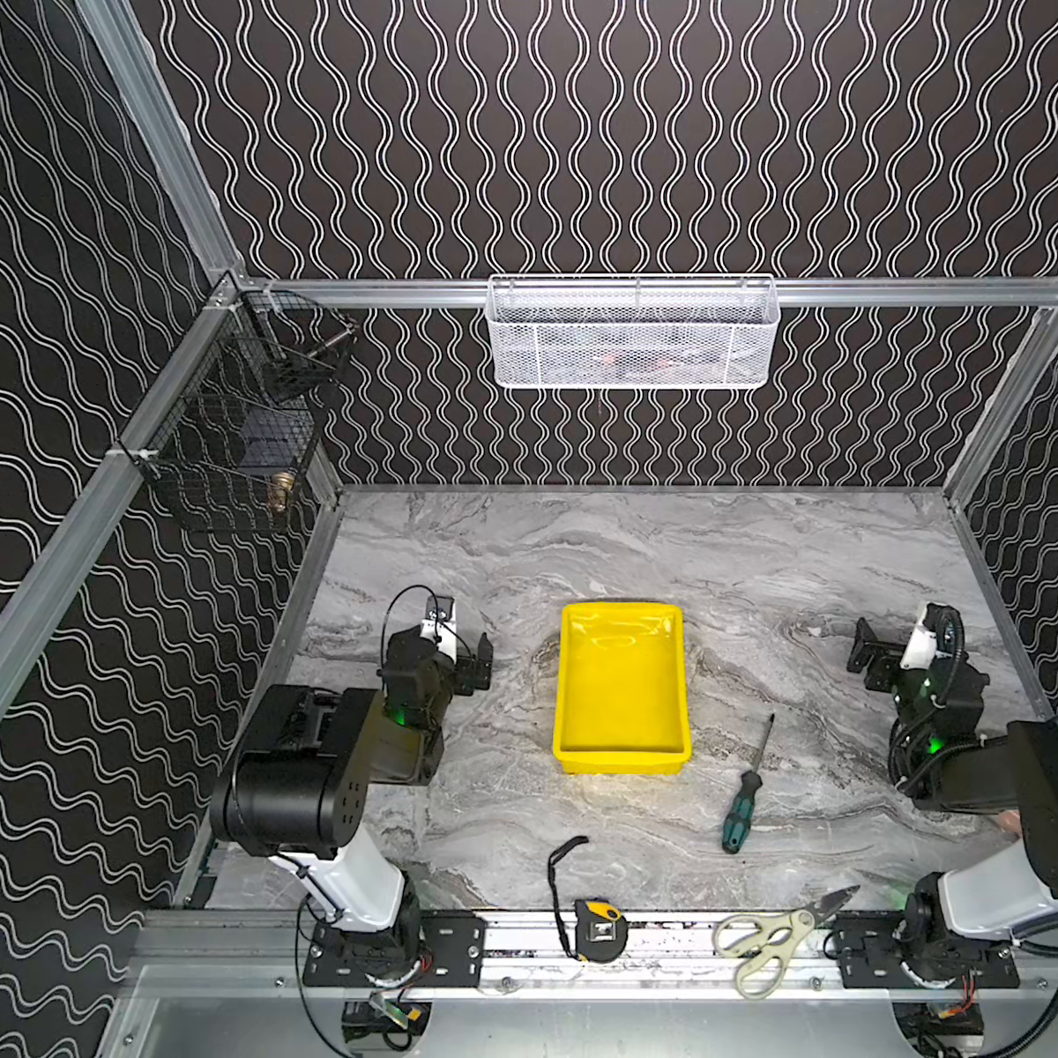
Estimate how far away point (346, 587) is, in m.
1.09
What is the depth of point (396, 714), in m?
0.76
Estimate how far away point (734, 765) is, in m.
0.90
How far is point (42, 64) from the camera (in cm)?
63.5
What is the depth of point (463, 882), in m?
0.81
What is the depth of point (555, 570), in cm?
110.8
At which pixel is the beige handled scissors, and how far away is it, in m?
(762, 944), 0.760 m
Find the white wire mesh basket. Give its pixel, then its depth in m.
(625, 318), 0.606 m
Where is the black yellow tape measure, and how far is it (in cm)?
(601, 927), 74.7 cm
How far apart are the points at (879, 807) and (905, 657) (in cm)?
21.2
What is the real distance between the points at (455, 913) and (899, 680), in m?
0.62
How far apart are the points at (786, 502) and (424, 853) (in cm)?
83.0
